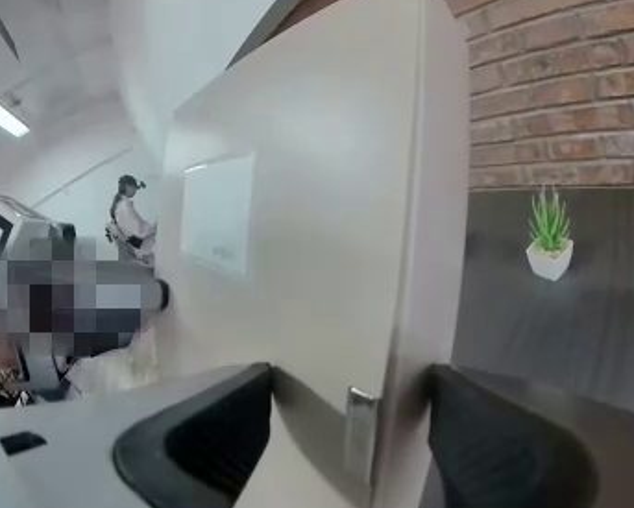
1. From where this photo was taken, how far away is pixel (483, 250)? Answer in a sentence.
Pixel (483, 250) lies at roughly 45.7 centimetres from the camera.
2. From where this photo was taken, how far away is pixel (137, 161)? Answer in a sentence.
Pixel (137, 161) lies at roughly 385.3 centimetres from the camera.
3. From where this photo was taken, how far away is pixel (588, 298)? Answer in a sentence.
Pixel (588, 298) lies at roughly 26.7 centimetres from the camera.
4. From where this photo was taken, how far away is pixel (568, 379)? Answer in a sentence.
Pixel (568, 379) lies at roughly 21.8 centimetres from the camera.
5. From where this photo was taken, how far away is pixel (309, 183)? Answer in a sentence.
Pixel (309, 183) lies at roughly 9.2 centimetres from the camera.
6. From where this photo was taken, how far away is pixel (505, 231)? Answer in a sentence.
Pixel (505, 231) lies at roughly 46.3 centimetres from the camera.
